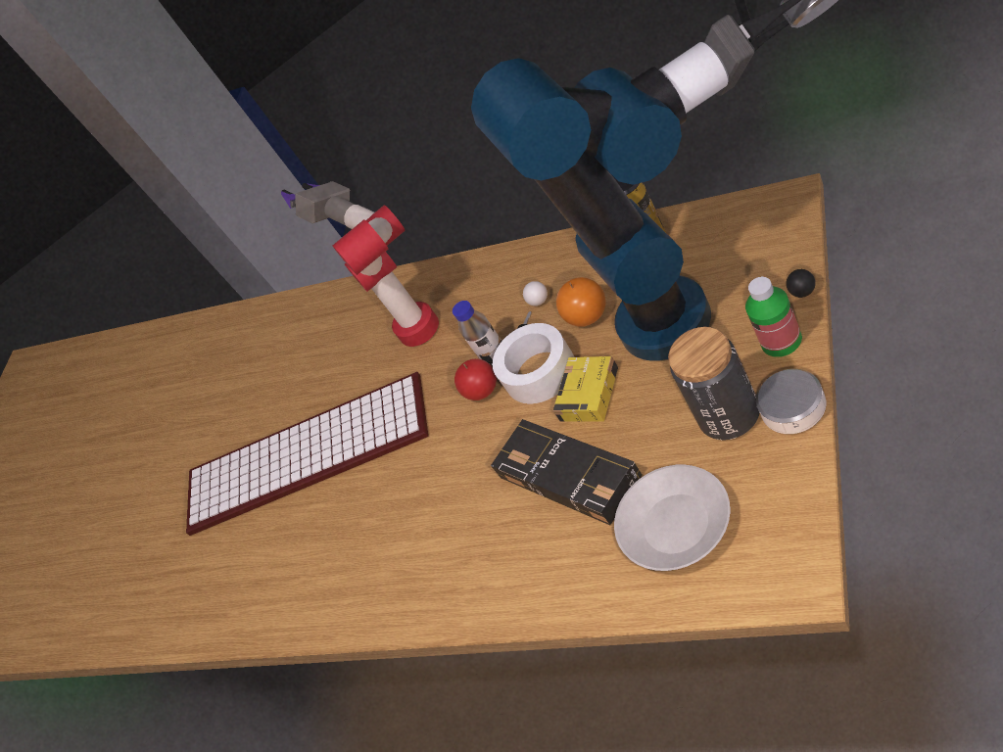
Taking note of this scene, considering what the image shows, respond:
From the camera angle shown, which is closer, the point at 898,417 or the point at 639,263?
the point at 639,263

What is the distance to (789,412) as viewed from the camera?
1440 mm

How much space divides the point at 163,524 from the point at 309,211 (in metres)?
0.586

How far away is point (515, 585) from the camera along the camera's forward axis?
59.19 inches

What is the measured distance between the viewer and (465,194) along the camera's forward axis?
3259mm

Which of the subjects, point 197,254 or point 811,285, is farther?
point 197,254

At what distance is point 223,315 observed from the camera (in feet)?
7.016

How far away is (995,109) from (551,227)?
1.108 metres

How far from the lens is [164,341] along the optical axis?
2.172 meters

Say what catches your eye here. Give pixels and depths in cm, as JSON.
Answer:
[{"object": "box", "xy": [566, 470], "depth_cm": 153.3}, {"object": "keyboard", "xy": [307, 453], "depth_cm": 179.5}]

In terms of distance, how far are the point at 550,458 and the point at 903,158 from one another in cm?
152.5

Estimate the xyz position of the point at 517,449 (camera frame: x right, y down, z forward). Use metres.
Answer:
(0.023, 0.104, 1.591)

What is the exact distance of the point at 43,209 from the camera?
402.8cm

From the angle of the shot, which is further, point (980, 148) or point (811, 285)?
point (980, 148)

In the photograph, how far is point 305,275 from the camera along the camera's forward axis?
8.972ft

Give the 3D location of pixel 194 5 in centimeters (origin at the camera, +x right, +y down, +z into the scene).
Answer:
(-106.3, -128.3, 391.1)

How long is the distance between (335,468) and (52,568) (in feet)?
1.842

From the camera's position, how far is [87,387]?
2188mm
